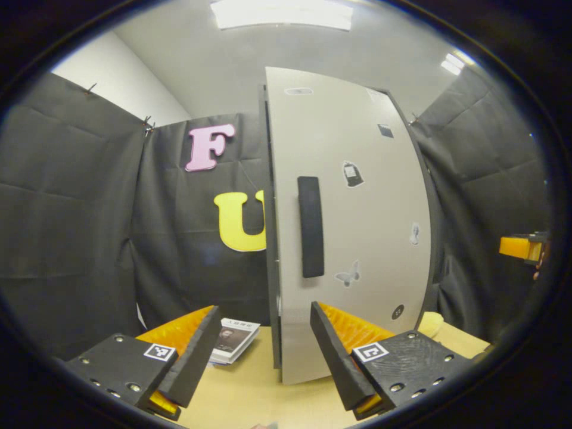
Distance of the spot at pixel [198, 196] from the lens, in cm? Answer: 97.2 centimeters
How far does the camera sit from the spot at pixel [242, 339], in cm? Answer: 53.8 centimeters
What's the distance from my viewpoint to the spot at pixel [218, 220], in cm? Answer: 94.4 centimeters
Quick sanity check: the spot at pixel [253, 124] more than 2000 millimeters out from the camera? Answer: nope
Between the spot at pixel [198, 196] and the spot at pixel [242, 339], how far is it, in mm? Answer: 841 millimeters
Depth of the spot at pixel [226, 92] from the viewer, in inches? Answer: 81.1 inches
